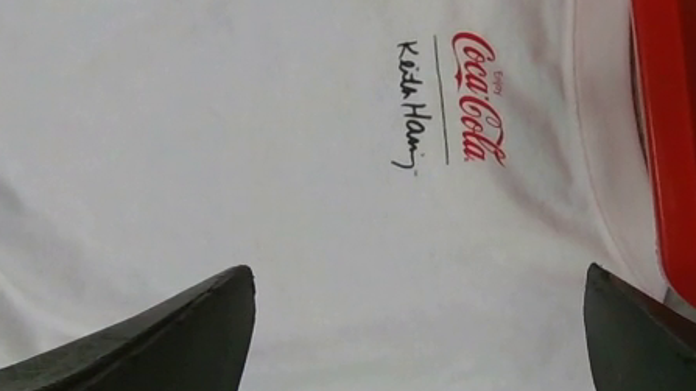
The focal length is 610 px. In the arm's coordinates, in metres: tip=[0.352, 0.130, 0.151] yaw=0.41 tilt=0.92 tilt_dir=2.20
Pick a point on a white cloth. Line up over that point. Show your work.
White cloth: pixel (173, 95)
Where the gripper would land: (513, 254)
Error right in the picture ≈ -0.183 m
Error up in the picture ≈ 0.083 m
Picture right, in the arm's axes = (cos(yaw), sin(yaw)) = (cos(0.41), sin(0.41)) = (0.917, 0.399)
Picture up, in the arm's axes = (-sin(yaw), cos(yaw)) = (-0.399, 0.917)
Move = error right · picture right + error up · picture up = -0.183 · (0.917, 0.399) + 0.083 · (-0.399, 0.917) = (-0.201, 0.003) m
New position = tip + move = (0.352, 0.130) + (-0.201, 0.003) = (0.151, 0.133) m
Length of the move = √((-0.201)² + 0.003²) = 0.201 m
Already lined up (within 0.02 m)? 0.201 ≥ 0.02, so no
